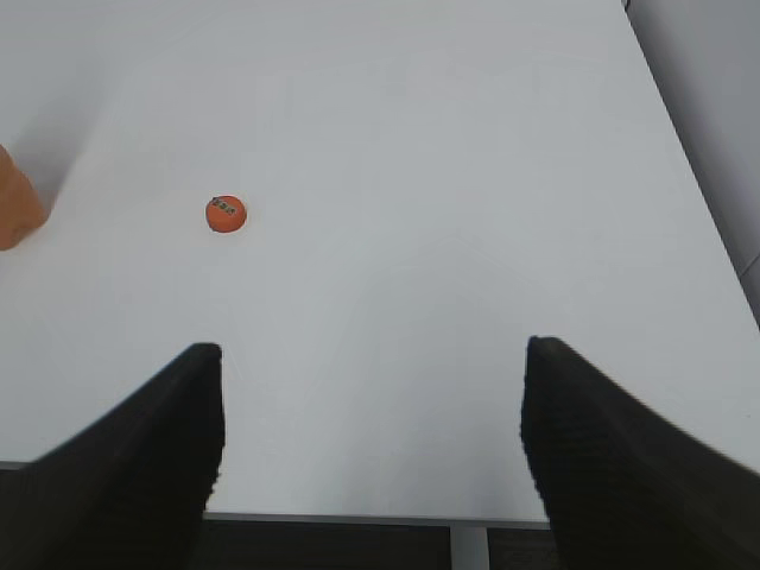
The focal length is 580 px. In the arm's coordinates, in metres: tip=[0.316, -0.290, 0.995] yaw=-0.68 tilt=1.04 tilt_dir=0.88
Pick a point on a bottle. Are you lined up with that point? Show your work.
Bottle: at (21, 213)
Where the gripper would land if lowered vertically: (368, 563)
Offset right in the picture ≈ -0.243 m
Offset up in the picture ≈ 0.226 m
Picture right, in the arm's axes = (cos(yaw), sin(yaw)) = (cos(-0.68), sin(-0.68)) = (0.778, -0.629)
Picture up, in the arm's axes = (-sin(yaw), cos(yaw)) = (0.629, 0.778)
Move = offset right × picture right + offset up × picture up = -0.243 × (0.778, -0.629) + 0.226 × (0.629, 0.778) = (-0.047, 0.329) m
Target = tip + move = (0.316, -0.290) + (-0.047, 0.329) = (0.269, 0.039) m
Distance to move = √((-0.047)² + 0.329²) = 0.332 m
Lined up (within 0.02 m)? 0.332 ≥ 0.02, so no
